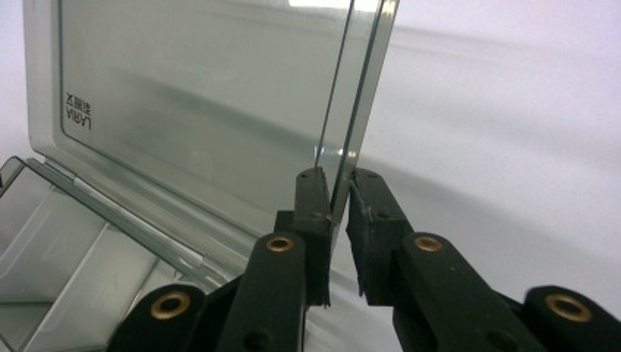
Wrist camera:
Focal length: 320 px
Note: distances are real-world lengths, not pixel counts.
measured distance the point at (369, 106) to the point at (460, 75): 50 mm.
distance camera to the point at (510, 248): 133 mm.
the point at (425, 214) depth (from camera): 148 mm.
